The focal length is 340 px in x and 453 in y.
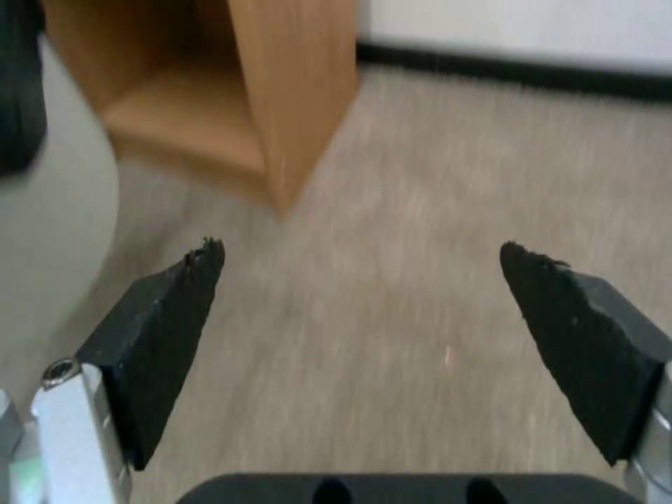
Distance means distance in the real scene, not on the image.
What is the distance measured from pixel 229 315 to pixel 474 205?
0.360 m

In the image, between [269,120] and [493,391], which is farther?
[269,120]

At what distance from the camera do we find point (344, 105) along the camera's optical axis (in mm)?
648

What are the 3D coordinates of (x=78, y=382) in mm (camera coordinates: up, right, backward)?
(-19, -51, -67)

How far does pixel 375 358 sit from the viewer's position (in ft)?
1.251

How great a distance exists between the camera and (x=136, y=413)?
0.247 ft

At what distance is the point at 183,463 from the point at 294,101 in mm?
372

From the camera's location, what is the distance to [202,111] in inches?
22.47

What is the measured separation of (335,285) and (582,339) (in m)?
0.359

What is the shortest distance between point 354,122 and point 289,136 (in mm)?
179

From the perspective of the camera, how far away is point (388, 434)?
1.107ft

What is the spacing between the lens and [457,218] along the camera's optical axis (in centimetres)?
48.0

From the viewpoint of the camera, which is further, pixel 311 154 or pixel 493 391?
pixel 311 154

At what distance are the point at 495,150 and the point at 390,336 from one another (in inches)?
12.61

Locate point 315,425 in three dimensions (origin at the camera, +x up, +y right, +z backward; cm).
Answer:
(-13.3, -2.1, -34.8)

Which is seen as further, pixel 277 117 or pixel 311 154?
pixel 311 154

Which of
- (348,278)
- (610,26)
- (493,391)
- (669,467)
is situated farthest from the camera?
(610,26)

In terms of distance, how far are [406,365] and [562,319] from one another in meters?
0.290

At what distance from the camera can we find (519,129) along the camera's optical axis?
575 mm

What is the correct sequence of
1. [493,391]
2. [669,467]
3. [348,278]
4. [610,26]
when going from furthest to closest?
[610,26], [348,278], [493,391], [669,467]

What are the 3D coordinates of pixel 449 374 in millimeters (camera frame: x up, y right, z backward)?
(-98, 122, -363)

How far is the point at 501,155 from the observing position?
54.5cm

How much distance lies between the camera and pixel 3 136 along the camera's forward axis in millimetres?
148
